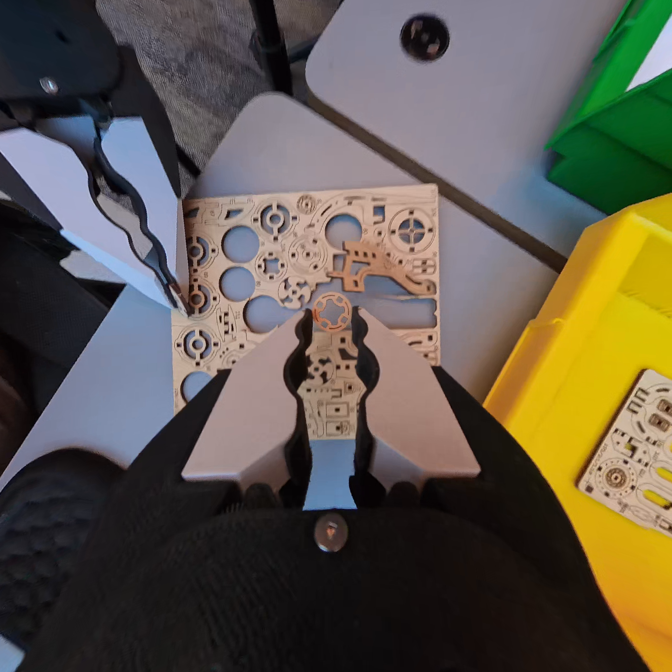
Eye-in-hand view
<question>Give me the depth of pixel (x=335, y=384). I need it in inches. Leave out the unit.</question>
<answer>7.4</answer>
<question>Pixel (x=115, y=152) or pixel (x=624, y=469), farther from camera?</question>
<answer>pixel (x=624, y=469)</answer>
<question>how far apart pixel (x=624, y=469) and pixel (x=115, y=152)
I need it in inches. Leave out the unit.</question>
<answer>13.8</answer>
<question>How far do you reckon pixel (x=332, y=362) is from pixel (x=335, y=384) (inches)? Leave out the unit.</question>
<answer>0.6</answer>
